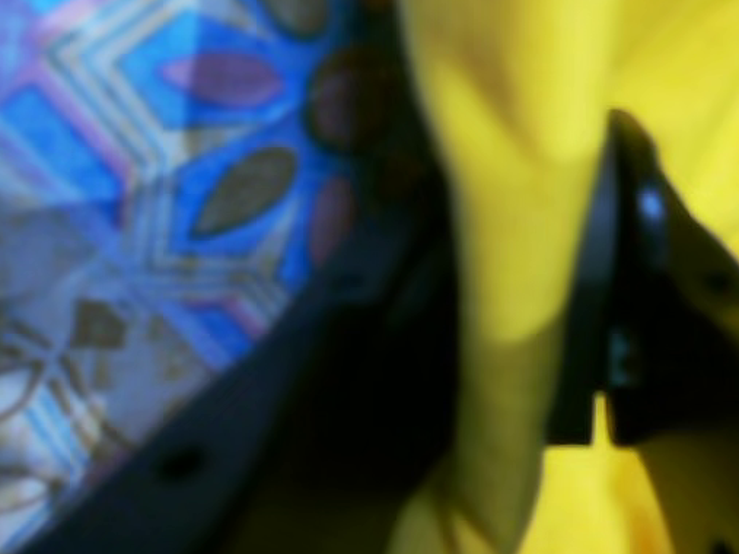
1. For this image, determine the depth of pixel (553, 254). Use millimeters. Return JSON.
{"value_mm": 94}
2. I need the actual distance from pixel (553, 254) to pixel (535, 360), not the on-screen one. Use millimeters. Return JSON.
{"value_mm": 14}
3. Pixel (344, 264) from pixel (201, 180), distance? Use millimeters. Return JSON.
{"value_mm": 41}
4. Ranking pixel (201, 180) and pixel (344, 264) by distance from the camera, which comes out farther? Return JSON.
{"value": "pixel (201, 180)"}
